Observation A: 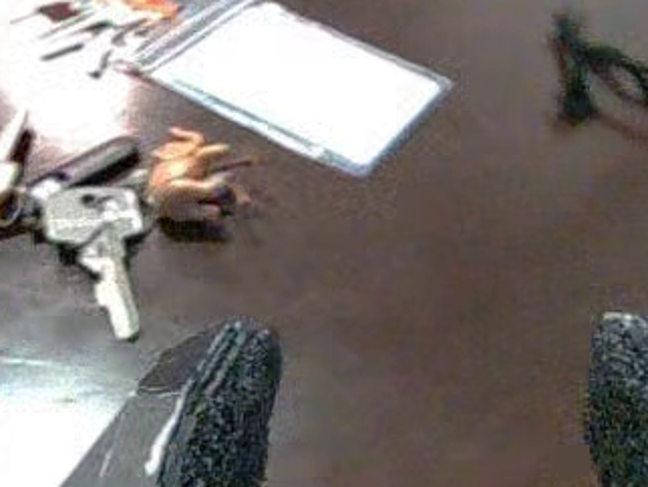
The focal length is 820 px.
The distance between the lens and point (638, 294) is 232 mm.
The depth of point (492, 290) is 231 mm.
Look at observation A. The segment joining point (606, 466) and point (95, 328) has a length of 149 mm.
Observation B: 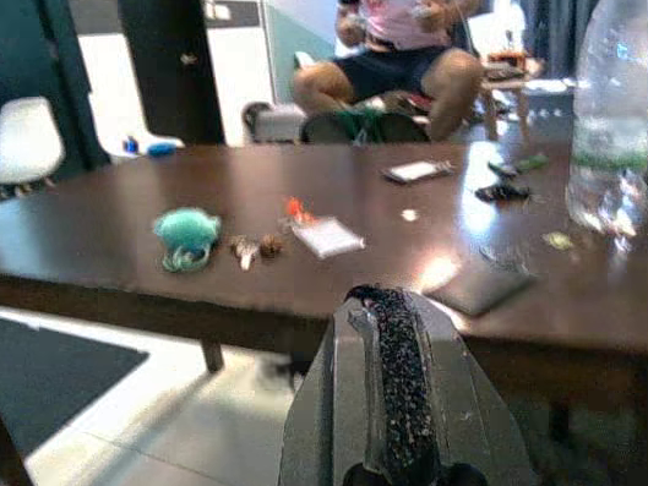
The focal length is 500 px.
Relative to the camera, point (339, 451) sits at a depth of 68 mm.
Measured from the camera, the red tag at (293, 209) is 686 mm away.
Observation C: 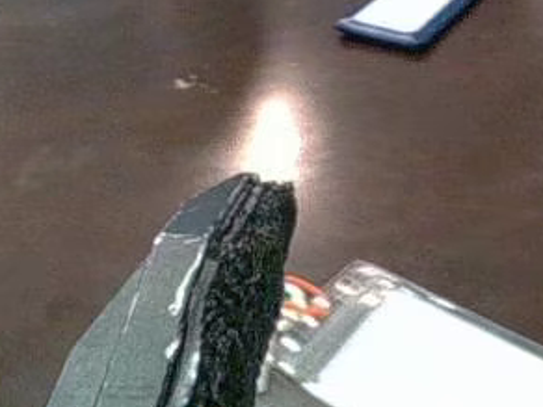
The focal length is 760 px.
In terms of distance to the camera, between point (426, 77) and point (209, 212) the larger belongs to point (426, 77).
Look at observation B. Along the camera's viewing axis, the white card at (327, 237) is 595 mm out.
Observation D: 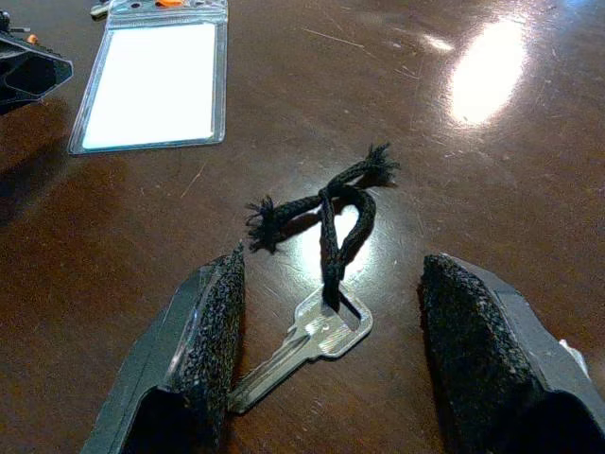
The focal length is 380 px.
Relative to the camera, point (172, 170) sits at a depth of 149 mm.
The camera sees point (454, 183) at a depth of 144 mm.
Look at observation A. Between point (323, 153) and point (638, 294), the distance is 106 mm.
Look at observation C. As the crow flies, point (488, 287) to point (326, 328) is 69 mm.
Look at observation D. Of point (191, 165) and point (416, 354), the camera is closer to point (416, 354).
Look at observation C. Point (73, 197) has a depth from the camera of 410 mm.
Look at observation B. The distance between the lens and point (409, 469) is 67 mm.
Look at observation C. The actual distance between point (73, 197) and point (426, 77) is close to 209 mm.
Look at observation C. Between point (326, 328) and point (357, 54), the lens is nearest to point (326, 328).
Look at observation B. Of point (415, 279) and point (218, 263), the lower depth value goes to point (415, 279).
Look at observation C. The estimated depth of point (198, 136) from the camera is 436 mm.
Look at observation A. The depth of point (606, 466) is 98 mm.
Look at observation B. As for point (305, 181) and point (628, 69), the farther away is point (305, 181).
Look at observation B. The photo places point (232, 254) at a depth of 579 mm.
